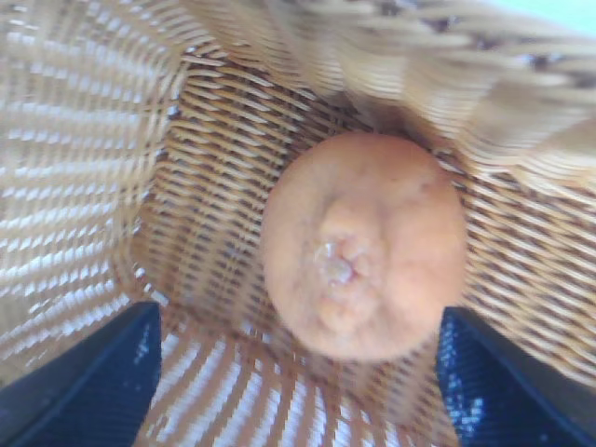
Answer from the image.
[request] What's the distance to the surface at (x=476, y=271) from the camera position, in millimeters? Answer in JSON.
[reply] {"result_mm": 209}
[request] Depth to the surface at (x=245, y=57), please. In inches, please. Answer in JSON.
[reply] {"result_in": 7.8}
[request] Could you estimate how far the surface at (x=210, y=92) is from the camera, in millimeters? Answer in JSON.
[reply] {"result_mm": 214}
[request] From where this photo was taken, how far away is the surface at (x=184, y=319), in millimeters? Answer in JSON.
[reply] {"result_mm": 235}
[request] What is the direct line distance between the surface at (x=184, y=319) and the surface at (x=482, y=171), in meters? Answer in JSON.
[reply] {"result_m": 0.154}
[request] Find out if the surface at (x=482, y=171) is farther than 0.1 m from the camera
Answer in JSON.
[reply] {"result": true}
